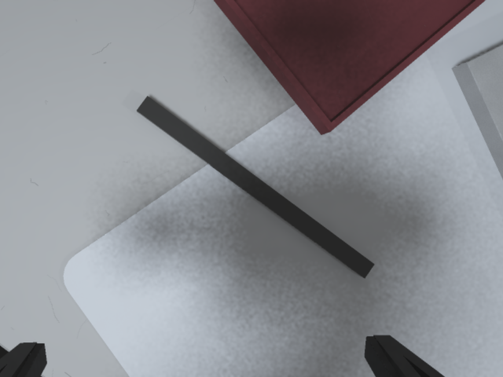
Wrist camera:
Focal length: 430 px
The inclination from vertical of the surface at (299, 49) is 90°.
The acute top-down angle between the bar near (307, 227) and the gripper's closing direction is 37°.
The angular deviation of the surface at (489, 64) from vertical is 90°.
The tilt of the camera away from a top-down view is 11°.
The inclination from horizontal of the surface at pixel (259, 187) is 0°.
